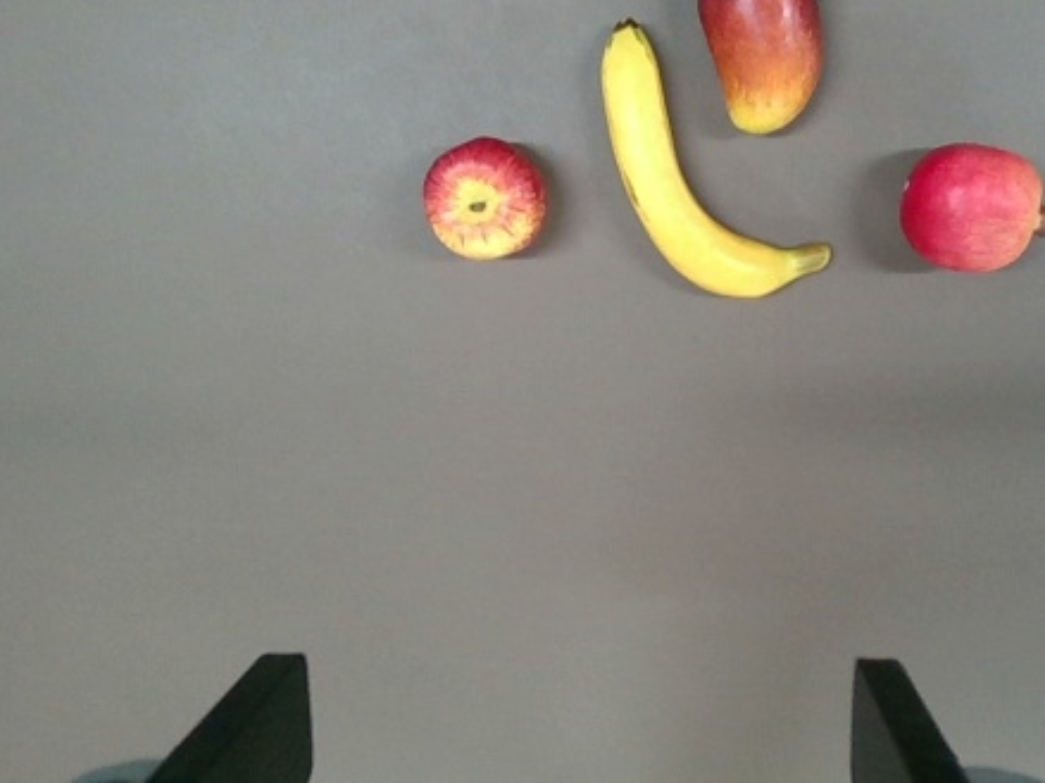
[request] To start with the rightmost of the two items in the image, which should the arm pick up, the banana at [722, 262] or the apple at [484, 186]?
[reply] The banana
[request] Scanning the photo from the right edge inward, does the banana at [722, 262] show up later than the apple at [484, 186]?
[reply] No
